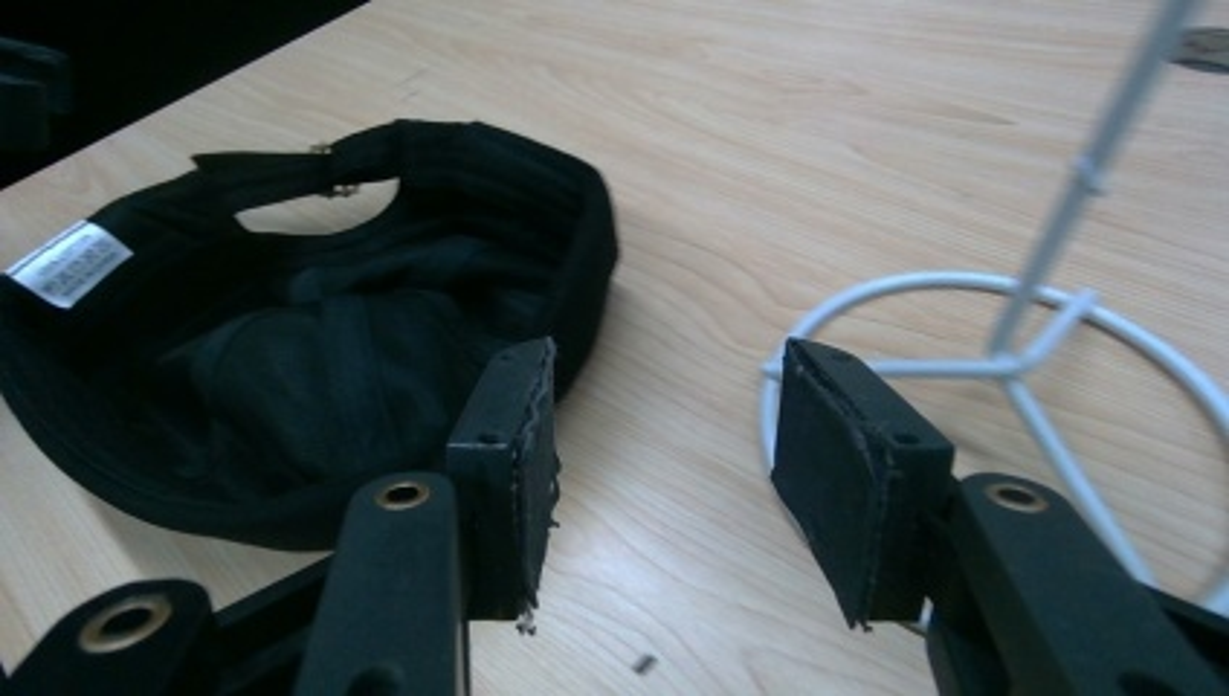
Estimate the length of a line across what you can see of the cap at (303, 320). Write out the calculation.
True size ≈ 18.2 cm
Edge pixels: (67, 472), (565, 154)
Size in pixels = √((565 - 67)² + (472 - 154)²) = 591 px
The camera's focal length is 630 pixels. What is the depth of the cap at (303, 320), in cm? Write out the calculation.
Depth = focal length × true size / size in pixels = 630 × 18.2 / 591 = 19.4 cm
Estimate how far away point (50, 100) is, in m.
0.251
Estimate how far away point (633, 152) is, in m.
0.320
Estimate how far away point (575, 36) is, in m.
0.419
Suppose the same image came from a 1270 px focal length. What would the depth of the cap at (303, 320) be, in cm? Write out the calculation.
Depth = focal length × true size / size in pixels = 1270 × 18.2 / 591 = 39.1 cm
